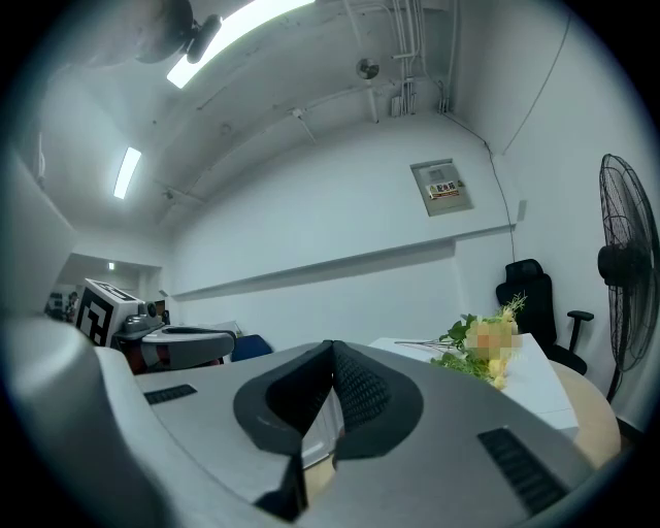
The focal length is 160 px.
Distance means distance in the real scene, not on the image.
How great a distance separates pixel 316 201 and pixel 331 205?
18.3 cm

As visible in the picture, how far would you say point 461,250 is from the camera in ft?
3.57

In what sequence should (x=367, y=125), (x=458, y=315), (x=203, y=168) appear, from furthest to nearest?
(x=203, y=168) → (x=367, y=125) → (x=458, y=315)

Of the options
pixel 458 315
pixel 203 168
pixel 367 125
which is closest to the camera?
pixel 458 315

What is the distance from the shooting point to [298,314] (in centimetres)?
156.9

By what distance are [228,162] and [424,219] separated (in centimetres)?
255.7

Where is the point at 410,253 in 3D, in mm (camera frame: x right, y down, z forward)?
(696, -110, 1289)

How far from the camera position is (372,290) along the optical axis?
1.36 meters

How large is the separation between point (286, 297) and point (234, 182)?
1.99 meters

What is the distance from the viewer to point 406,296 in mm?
1264

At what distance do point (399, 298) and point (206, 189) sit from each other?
319.9 centimetres

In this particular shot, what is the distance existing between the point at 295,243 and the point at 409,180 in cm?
125.1

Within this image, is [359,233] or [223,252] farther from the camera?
[223,252]

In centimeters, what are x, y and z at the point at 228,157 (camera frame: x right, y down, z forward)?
(-143.5, -149.7, 164.8)

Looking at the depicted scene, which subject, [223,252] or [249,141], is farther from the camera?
[223,252]

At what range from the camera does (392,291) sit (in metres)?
1.31

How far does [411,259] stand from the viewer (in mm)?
1281

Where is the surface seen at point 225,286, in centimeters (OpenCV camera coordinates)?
(-150.2, 28.9, 191.8)

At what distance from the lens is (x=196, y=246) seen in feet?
7.28

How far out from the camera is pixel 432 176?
1182mm

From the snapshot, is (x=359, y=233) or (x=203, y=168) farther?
(x=203, y=168)

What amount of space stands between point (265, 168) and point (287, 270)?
58.36 inches

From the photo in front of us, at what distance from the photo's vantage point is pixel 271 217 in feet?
5.50
